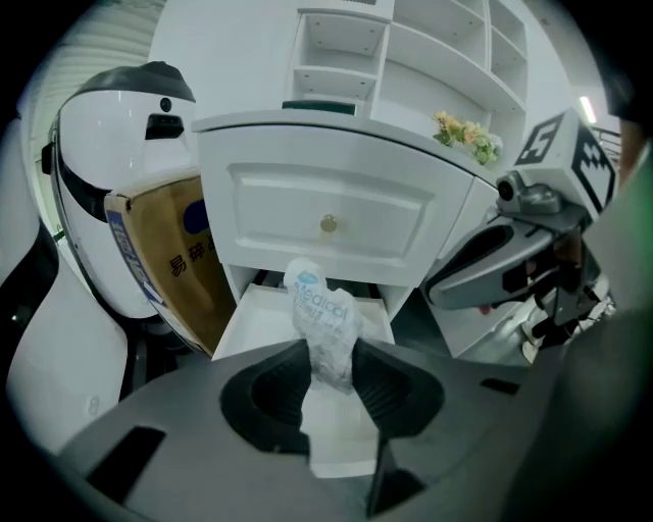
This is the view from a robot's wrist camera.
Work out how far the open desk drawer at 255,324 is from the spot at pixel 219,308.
16.1 cm
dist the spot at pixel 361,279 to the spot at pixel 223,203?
25.6 cm
